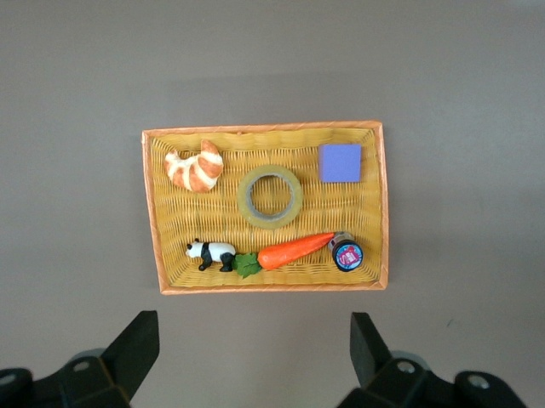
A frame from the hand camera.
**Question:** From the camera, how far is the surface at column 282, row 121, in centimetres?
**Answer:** 59.4 cm.

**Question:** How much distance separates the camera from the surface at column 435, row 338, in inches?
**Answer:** 25.1 in.

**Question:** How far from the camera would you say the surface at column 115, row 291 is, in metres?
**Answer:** 0.641 m.

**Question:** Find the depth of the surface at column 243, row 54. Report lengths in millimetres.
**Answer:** 580 mm.

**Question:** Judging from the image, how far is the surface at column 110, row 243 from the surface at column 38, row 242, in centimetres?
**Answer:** 14.1 cm.

